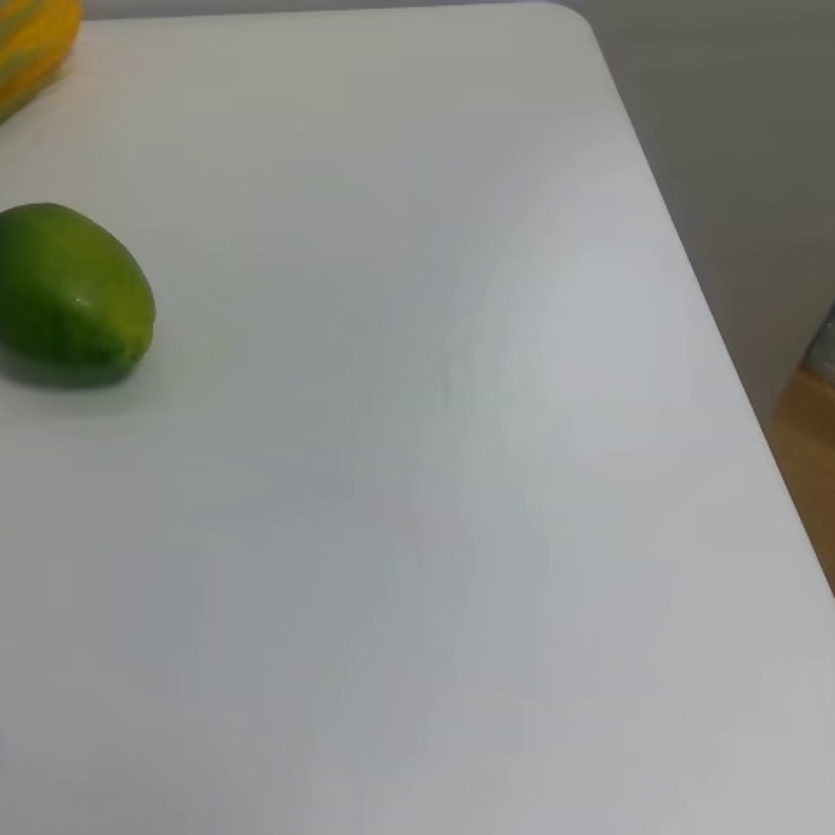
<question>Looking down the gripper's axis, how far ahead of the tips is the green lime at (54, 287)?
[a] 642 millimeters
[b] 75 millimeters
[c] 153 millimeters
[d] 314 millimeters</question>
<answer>d</answer>
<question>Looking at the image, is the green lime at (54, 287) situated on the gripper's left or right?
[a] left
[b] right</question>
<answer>a</answer>
